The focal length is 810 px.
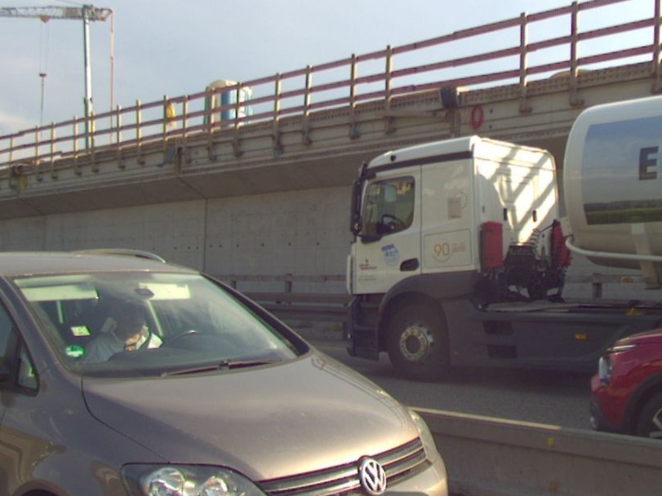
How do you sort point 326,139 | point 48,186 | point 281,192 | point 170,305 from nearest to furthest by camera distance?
point 170,305 → point 326,139 → point 281,192 → point 48,186

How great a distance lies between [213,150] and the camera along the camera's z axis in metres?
23.3

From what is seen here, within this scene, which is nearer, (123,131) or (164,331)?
(164,331)

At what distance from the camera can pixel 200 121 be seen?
2786 cm

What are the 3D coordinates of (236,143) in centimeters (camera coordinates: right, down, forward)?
(-261, -280, 2253)

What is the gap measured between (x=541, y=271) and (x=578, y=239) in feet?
2.61

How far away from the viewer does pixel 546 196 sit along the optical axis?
10614 millimetres

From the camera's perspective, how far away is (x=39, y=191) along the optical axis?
30.2m

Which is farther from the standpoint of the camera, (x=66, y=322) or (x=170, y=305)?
(x=66, y=322)

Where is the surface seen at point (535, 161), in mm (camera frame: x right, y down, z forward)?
(2645, -1096, 10513)

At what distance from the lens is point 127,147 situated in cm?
2613

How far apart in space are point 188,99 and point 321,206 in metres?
5.44

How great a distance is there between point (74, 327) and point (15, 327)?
0.35 m

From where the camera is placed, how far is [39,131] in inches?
1184

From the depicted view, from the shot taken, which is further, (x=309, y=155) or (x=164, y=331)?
(x=309, y=155)

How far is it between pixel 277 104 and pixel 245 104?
130 centimetres

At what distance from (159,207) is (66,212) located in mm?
5545

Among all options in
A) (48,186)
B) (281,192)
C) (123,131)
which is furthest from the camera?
(48,186)

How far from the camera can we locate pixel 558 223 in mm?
10744

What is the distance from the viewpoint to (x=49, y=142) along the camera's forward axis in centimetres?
2935

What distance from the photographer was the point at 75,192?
28478 mm

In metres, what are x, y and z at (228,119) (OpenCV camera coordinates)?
(-3.39, -4.14, 27.10)

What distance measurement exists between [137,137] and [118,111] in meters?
1.40
